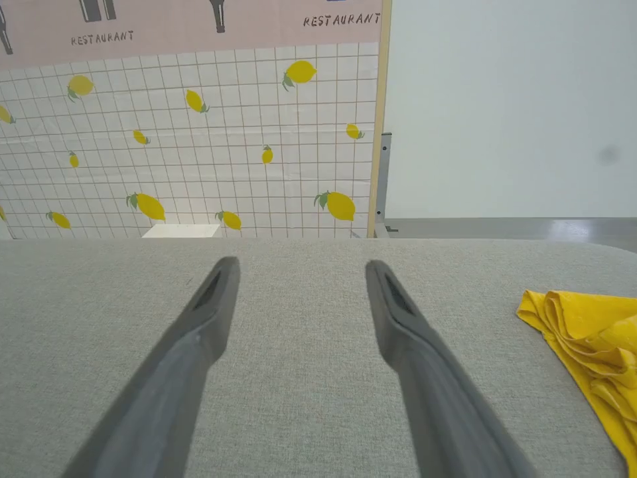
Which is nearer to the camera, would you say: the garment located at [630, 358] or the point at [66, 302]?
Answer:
the garment located at [630, 358]
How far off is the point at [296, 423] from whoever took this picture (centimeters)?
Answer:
approx. 22.1 centimeters
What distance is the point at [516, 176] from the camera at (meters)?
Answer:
approx. 1.106 meters
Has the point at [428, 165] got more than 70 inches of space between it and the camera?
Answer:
nope
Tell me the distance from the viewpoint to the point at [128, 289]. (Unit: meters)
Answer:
approx. 0.353 meters
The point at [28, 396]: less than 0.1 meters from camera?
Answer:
nope
